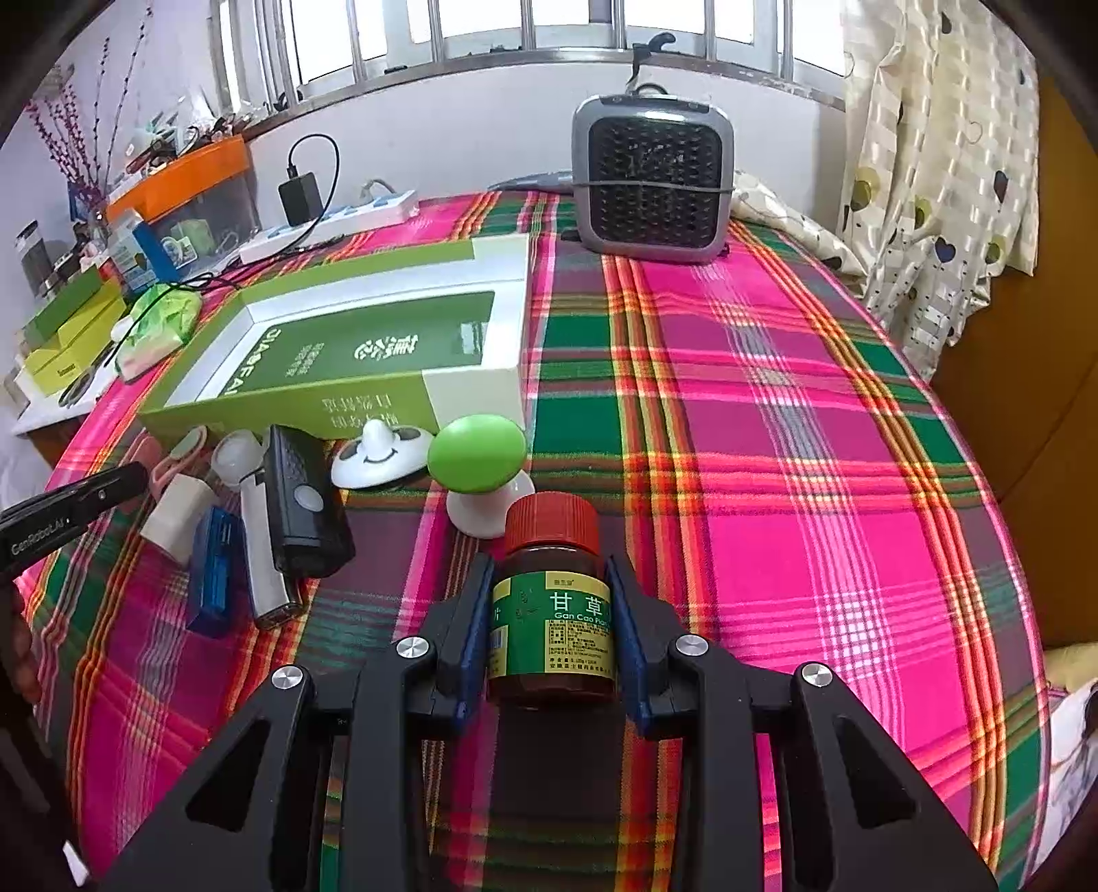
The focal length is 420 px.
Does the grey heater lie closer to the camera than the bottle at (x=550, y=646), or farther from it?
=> farther
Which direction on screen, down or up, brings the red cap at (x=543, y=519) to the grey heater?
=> up
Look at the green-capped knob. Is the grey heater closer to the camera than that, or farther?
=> farther
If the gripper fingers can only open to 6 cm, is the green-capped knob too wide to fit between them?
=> no
